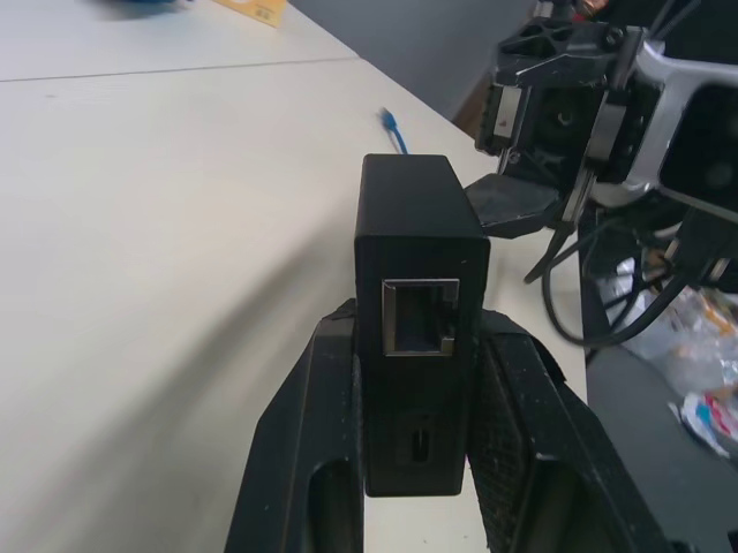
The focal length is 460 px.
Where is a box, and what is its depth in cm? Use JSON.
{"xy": [418, 298], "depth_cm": 7.1}
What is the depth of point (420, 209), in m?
0.080
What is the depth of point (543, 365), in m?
0.070
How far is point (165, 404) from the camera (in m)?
0.161
